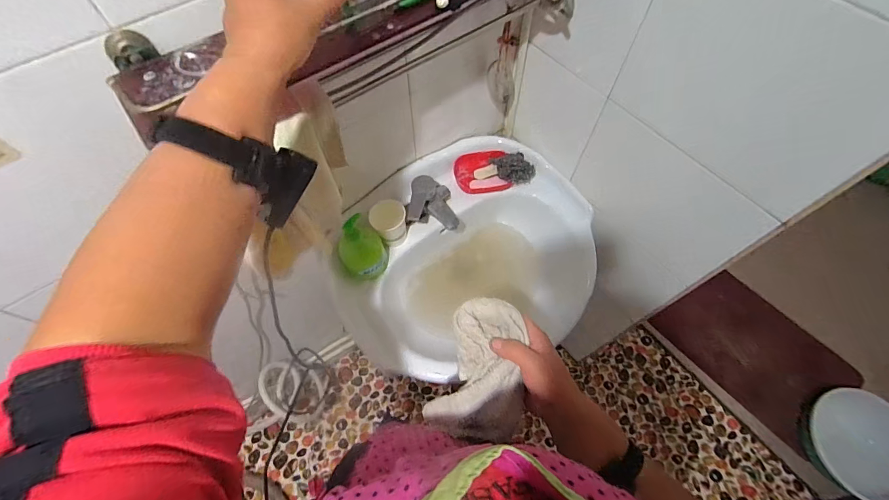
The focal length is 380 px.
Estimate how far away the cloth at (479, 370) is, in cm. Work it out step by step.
Edge pixels: (477, 298), (477, 440)
True size ≈ 16.3 cm
Apparent size = 440 − 298 = 142 px
Depth = focal length × true size ÷ apparent size = 380 × 16.3 ÷ 142 = 43.6 cm
